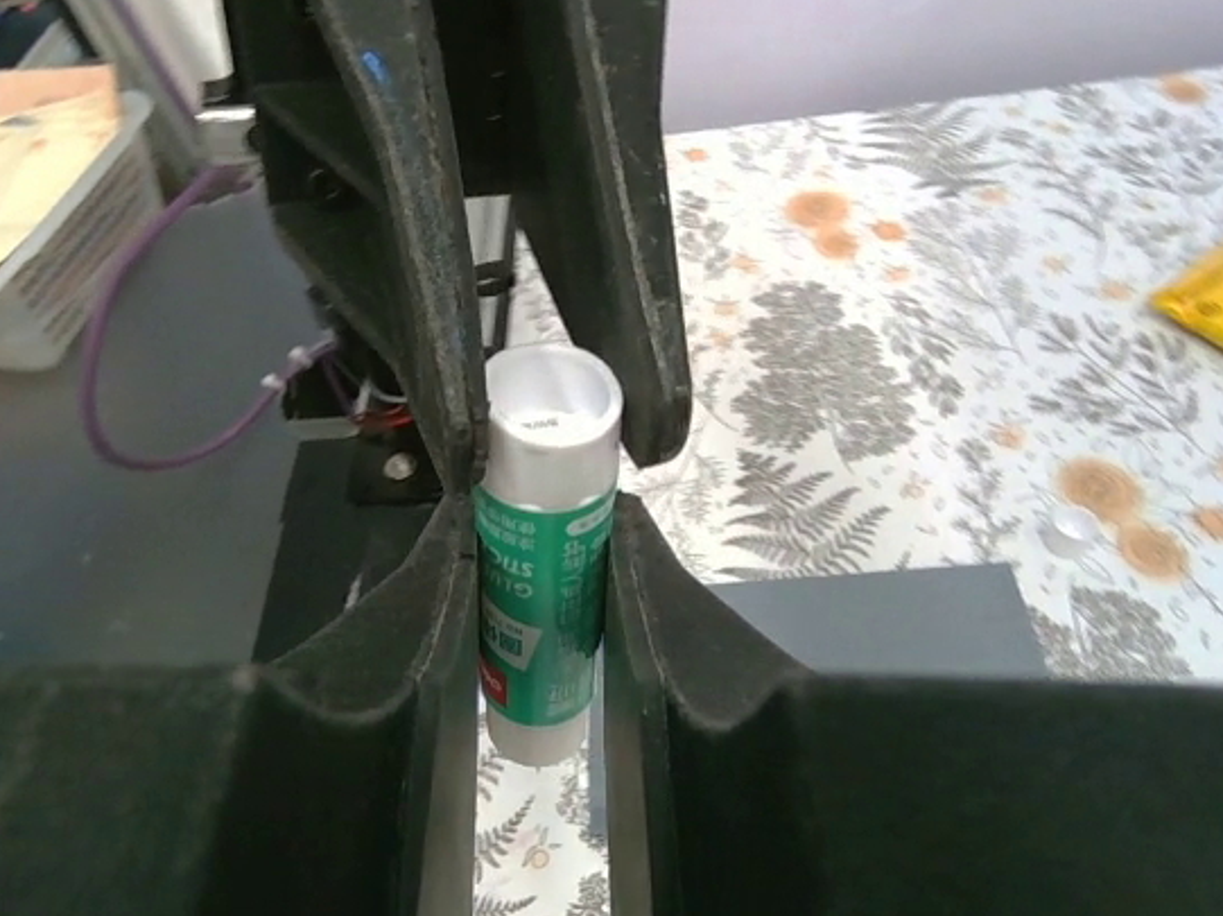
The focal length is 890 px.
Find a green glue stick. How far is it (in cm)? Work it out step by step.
Location: (554, 399)
Edges: (479, 549), (608, 561)
Apparent size = sqrt((608 - 479)**2 + (561 - 549)**2) = 130 px
Actual size ~ 1.7 cm
Depth = focal length * actual size / apparent size = 890 * 1.7 / 130 = 11.6 cm
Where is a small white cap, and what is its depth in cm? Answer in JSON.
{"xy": [536, 747], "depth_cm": 13.7}
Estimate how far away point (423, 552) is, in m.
0.11
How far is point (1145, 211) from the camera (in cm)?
59.7
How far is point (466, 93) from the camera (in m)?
0.15
